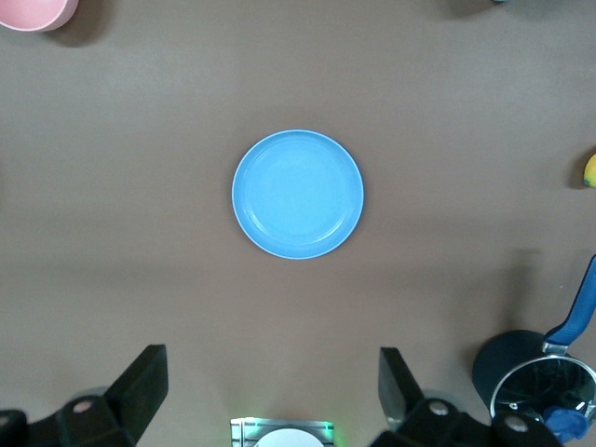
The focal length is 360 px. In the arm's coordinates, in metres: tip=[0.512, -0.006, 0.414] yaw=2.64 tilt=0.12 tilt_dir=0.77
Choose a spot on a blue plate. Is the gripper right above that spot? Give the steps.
Blue plate: pixel (298, 193)
Where the gripper would land: (300, 202)
Offset right in the image ≈ -0.002 m
Offset up in the image ≈ 0.014 m
Image right, in the arm's axes = (cos(yaw), sin(yaw)) = (cos(2.64), sin(2.64)) = (-0.877, 0.481)
Image up, in the arm's axes = (-sin(yaw), cos(yaw)) = (-0.481, -0.877)
Move = offset right * image right + offset up * image up = -0.002 * (-0.877, 0.481) + 0.014 * (-0.481, -0.877) = (-0.005, -0.013) m
Target = tip + move = (0.512, -0.006) + (-0.005, -0.013) = (0.507, -0.019) m
Length of the move = sqrt((-0.005)^2 + (-0.013)^2) = 0.014 m
Lined up (within 0.02 m)? 0.014 < 0.02, so yes
